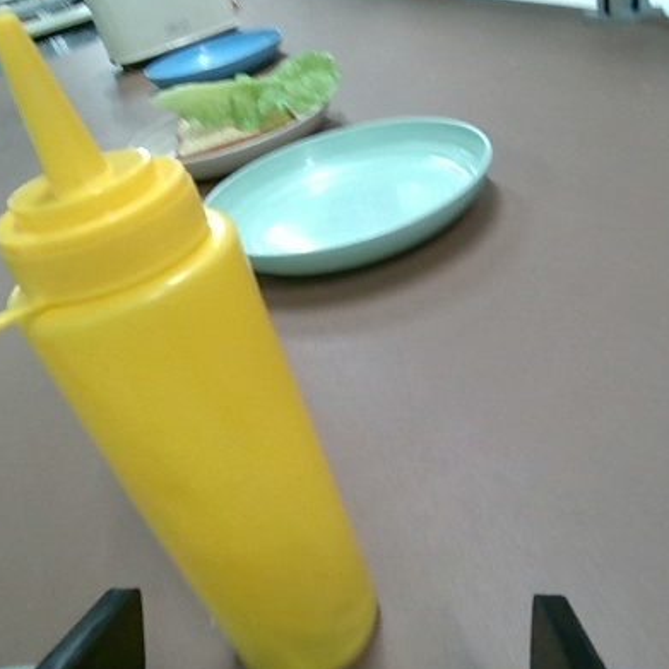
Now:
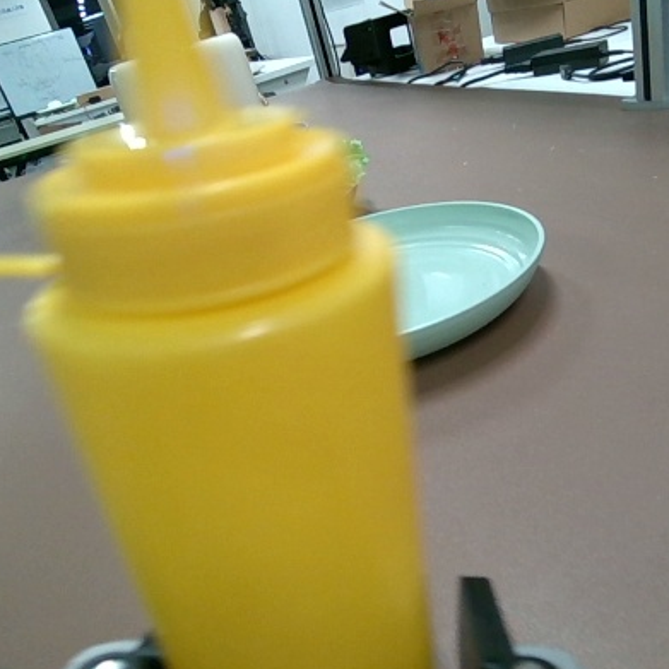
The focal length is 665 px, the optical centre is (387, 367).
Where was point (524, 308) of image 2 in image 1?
[474, 217]
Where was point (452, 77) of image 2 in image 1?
out of view
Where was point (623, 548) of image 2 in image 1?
[530, 400]
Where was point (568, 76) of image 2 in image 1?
out of view
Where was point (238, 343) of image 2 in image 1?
moved
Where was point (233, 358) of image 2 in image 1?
moved
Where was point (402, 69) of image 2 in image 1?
out of view
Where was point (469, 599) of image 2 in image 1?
on the gripper
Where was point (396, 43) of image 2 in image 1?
out of view
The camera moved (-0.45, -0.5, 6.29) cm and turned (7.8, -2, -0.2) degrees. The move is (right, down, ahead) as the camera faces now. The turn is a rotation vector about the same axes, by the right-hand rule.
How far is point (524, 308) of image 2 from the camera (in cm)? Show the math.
Same point in image 1: (474, 217)
Lens distortion: small
Without the rotation = (474, 217) rotated by (-7.8, 2, 0.2) degrees = (496, 310)
Shift in x = 496 − 524 = -28 px
Pixels from centre = 496 − 387 = 109 px
Depth = (focal length × move right − pixels from centre × move ahead) ÷ shift = (665 × (-0.45) − 109 × 6.29) ÷ (-28) = (-299.25 − 685.61) ÷ (-28) = -984.86 ÷ (-28) = 35.2 cm
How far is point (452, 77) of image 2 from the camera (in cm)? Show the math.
Same point in image 1: out of view, so can't triangulate
Depth by eye ≈ 115.8 cm
